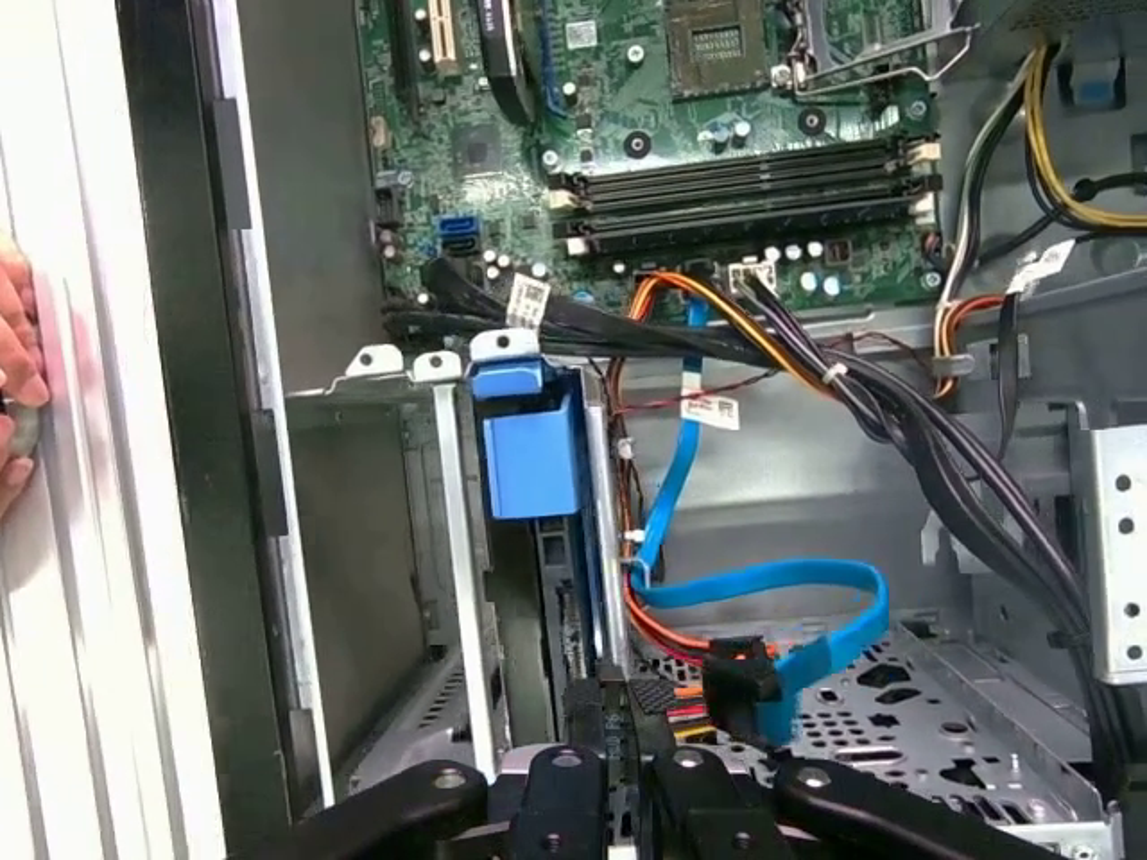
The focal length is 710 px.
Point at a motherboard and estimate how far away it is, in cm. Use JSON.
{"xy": [583, 144], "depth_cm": 31.5}
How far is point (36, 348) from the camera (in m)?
0.358
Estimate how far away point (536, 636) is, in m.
0.188
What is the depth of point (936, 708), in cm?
24.9
